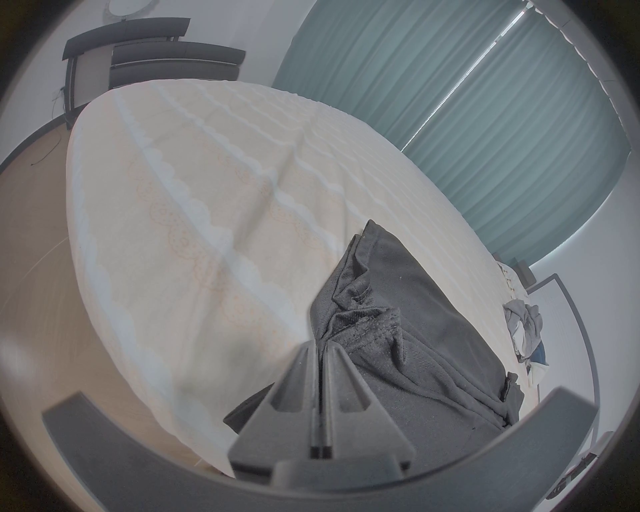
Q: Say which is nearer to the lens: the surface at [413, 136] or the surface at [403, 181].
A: It's the surface at [403, 181].
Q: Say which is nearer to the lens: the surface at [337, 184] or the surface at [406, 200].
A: It's the surface at [337, 184].
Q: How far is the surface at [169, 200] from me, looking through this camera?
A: Approximately 94 mm.
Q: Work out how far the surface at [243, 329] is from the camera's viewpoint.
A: 81 mm.
